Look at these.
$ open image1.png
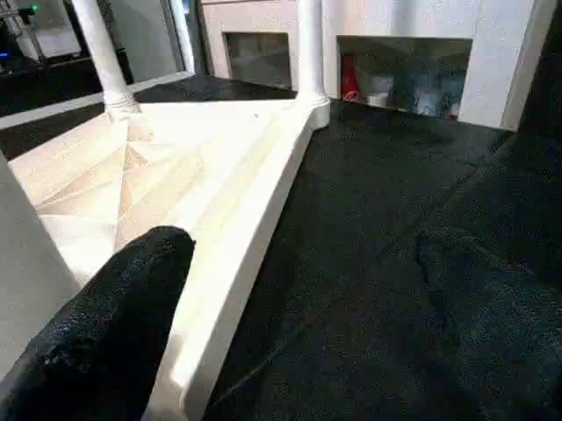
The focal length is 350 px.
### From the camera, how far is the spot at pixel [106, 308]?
Approximately 0.061 meters.

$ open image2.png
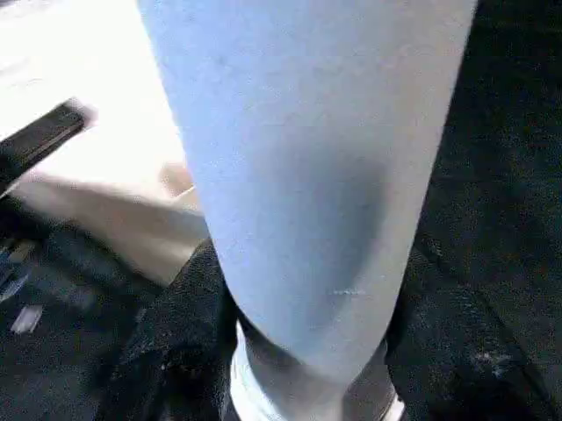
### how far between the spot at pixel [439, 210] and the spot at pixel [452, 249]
Roughly 0.034 meters in a straight line.

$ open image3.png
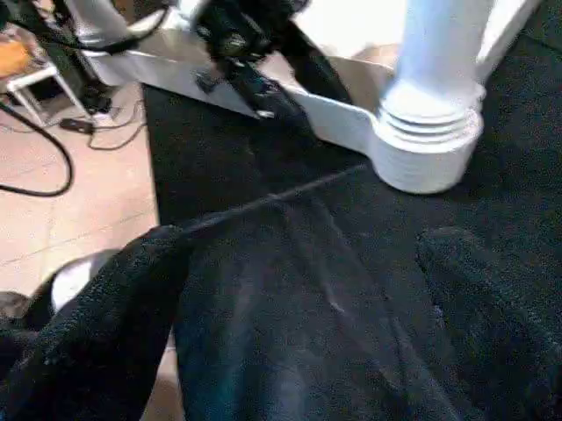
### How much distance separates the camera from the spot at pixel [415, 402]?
Roughly 0.175 meters from the viewpoint.

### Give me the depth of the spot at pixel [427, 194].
Somewhere near 0.254 meters.

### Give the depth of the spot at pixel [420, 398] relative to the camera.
The camera is 0.175 meters from the spot at pixel [420, 398].

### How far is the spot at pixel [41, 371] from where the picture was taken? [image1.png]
Somewhere near 0.050 meters.

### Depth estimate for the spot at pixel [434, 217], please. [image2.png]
About 0.244 meters.

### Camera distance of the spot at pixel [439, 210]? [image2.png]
Depth: 0.247 meters.

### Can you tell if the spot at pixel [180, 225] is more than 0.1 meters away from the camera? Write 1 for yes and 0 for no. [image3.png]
1

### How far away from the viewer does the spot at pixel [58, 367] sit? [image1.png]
It's roughly 0.052 meters from the lens.

